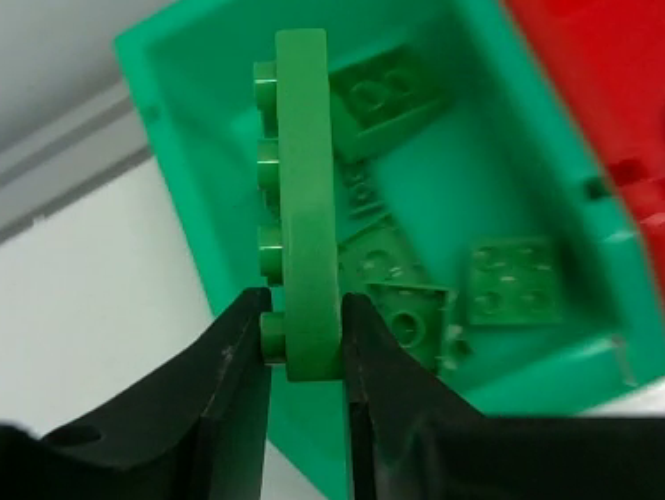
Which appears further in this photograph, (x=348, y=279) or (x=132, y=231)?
(x=132, y=231)

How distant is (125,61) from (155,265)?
4.09 inches

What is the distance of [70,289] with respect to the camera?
1.051 ft

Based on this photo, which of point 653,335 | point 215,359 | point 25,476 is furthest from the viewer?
point 653,335

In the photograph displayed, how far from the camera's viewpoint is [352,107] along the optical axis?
26.3 cm

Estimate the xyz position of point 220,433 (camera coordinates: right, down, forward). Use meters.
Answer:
(-0.012, 0.020, 0.078)

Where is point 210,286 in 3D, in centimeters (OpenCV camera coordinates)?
(-3.7, 1.1, 21.3)

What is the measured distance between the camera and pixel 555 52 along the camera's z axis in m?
0.20

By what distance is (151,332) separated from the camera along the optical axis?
30.5cm

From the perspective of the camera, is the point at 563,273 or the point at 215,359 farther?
the point at 563,273

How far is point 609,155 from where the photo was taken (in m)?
0.19

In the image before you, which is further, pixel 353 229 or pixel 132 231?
pixel 132 231

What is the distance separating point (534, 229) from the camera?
26.0 centimetres

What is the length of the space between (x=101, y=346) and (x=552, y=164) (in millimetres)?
213

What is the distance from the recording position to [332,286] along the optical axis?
0.379 feet

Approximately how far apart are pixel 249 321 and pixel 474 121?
17.8cm

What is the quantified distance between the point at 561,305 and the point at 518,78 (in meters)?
0.09

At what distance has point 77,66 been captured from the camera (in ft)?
1.15

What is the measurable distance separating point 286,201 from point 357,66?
16.6cm

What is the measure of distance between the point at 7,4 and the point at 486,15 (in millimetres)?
218

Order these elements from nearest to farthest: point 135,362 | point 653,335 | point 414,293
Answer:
point 653,335, point 414,293, point 135,362

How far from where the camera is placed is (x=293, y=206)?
4.56 inches

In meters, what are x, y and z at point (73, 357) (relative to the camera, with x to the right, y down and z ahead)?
(-0.117, 0.048, 0.314)
